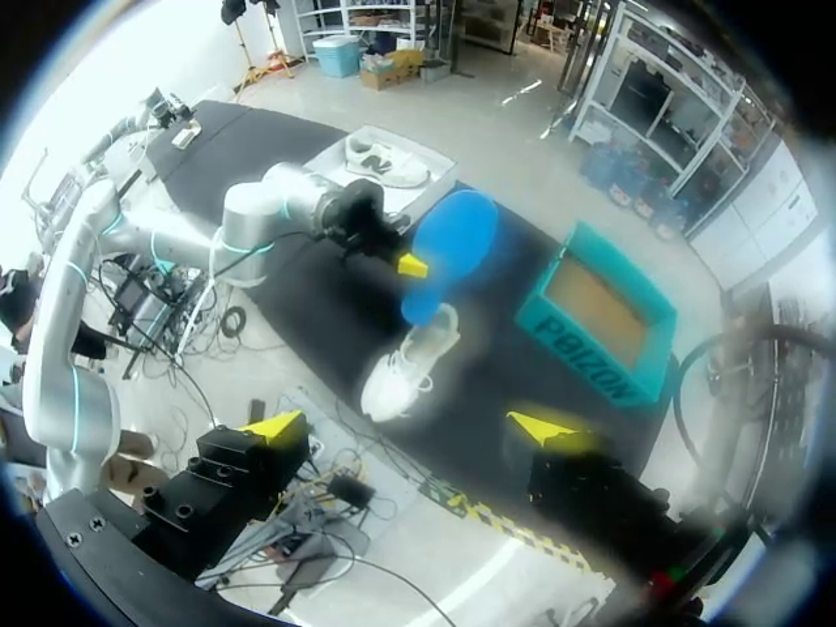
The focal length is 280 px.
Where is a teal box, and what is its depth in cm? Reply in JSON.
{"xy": [628, 385], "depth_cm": 46.3}
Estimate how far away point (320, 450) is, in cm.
113.2
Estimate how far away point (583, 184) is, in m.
1.85
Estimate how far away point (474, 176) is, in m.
1.86
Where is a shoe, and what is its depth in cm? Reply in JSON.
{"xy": [399, 378], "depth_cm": 51.9}
